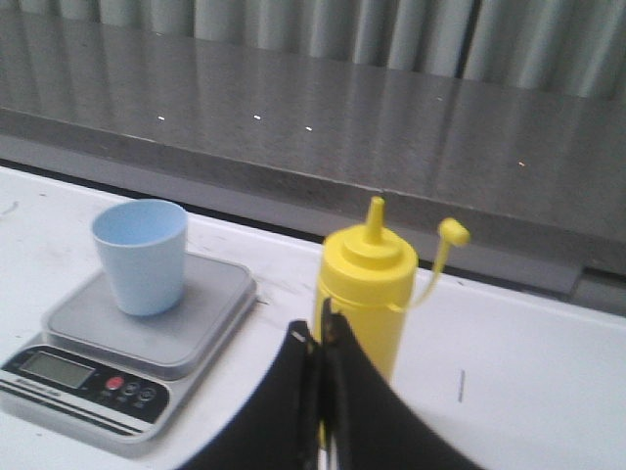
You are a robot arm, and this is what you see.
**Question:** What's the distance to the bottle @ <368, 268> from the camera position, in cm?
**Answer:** The bottle @ <368, 268> sits about 28.8 cm away.

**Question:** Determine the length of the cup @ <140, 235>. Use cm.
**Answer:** My estimate is 9.7 cm.

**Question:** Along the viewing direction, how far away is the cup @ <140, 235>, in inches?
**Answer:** It's 16.3 in away.

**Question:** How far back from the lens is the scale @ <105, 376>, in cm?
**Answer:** It's 37.6 cm away.

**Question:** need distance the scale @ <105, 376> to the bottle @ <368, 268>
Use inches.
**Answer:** Best guess: 9.1 in.

